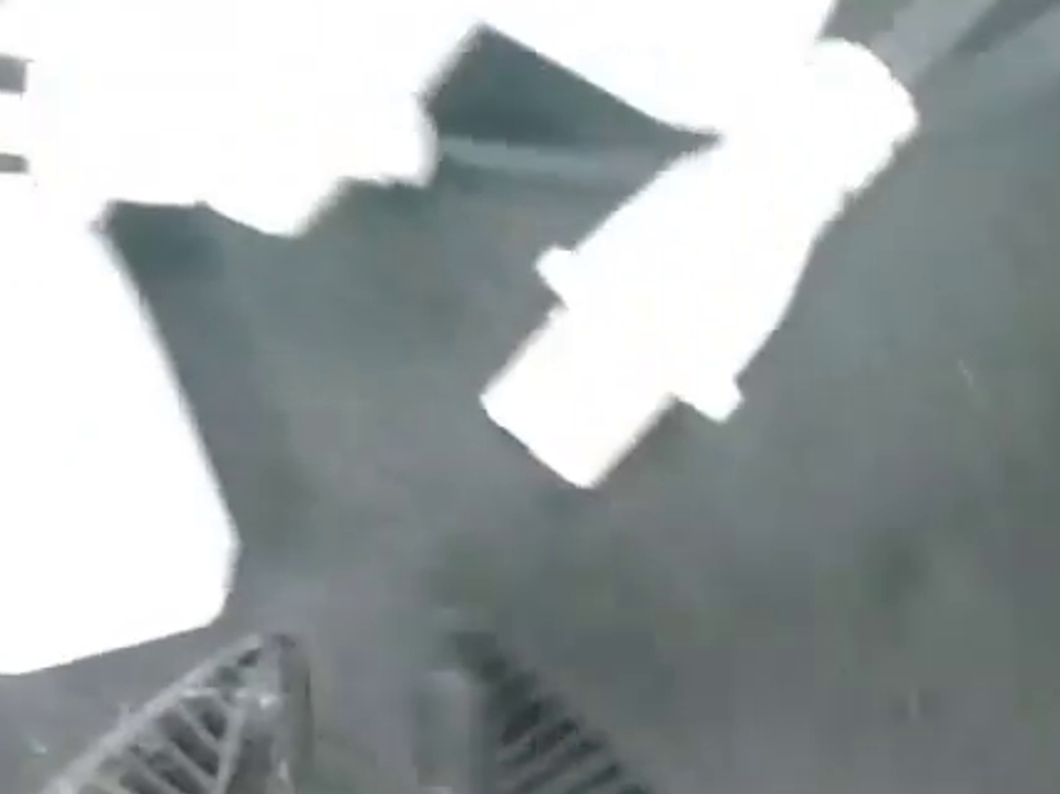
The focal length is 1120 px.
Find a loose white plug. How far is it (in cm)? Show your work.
Location: (693, 269)
Edges: (509, 433), (914, 121)
Apparent size = √((914 - 509)² + (433 - 121)²) = 511 px
Physical size ≈ 5.7 cm
Depth = focal length × physical size / apparent size = 1120 × 5.7 / 511 = 12.5 cm
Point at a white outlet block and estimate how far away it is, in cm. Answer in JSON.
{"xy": [8, 467], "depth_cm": 12.6}
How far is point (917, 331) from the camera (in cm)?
13.8
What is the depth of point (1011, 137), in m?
0.130
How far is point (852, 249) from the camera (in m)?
0.134
